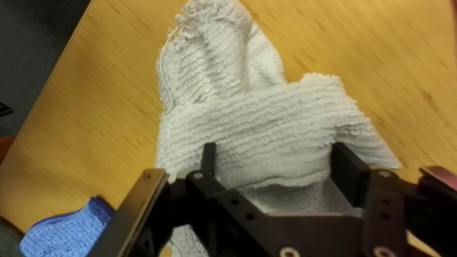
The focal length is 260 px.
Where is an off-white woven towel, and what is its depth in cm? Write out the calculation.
Location: (273, 121)
Endpoints: (159, 57), (339, 193)
Size in the image = √((339 - 159)² + (193 - 57)²) = 226 px
Physical size ≈ 14.6 cm
Depth = focal length × physical size / size in the image = 260 × 14.6 / 226 = 16.8 cm
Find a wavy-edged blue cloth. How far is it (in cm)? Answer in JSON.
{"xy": [62, 236], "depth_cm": 26.8}
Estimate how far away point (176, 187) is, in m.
0.12
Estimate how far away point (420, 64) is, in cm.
17.1
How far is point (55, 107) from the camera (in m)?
0.23
